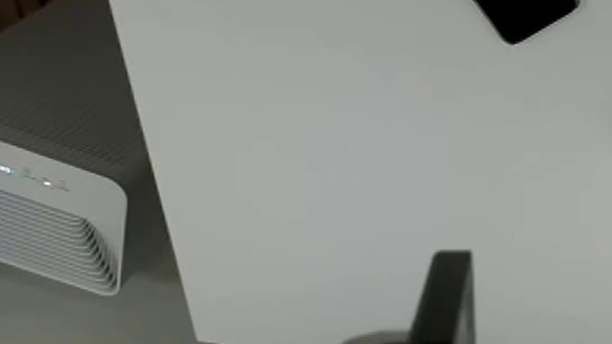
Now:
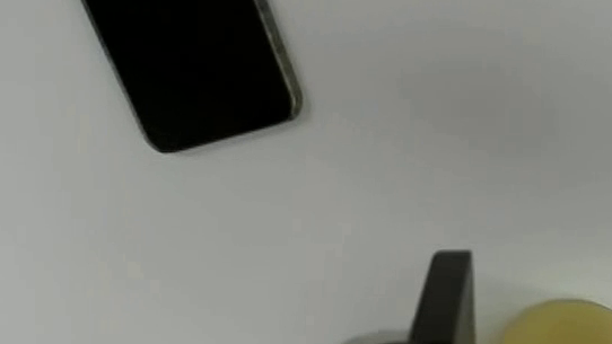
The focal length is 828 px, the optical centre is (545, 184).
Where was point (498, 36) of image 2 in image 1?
out of view
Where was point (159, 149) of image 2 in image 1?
[510, 42]
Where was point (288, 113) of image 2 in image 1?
[575, 4]
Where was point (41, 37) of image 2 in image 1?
out of view
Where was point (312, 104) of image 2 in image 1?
out of view
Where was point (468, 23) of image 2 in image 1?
out of view
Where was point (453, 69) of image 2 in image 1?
out of view
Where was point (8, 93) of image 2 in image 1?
[427, 32]
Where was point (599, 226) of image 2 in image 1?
out of view
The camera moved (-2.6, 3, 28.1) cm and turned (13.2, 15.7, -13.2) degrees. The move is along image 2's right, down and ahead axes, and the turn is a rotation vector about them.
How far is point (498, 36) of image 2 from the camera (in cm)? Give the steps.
Match in image 1: out of view, so can't triangulate
Depth by eye ≈ 37.5 cm
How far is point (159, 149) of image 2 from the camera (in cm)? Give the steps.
Match in image 1: (510, 42)
Lens distortion: small
With the camera's turn undone = (510, 42) rotated by (-13.2, -15.7, 13.2) degrees = (290, 200)
Disparity in x = 290 − 159 = 131 px
Pixels from centre = 290 − 545 = -255 px
Depth = (focal length × move right − pixels from centre × move ahead) / disparity = (828 × (-2.6) − (-255) × 28.1) / 131 = (-2152.8 − (-7165.5)) / 131 = 5012.7 / 131 = 38.3 cm
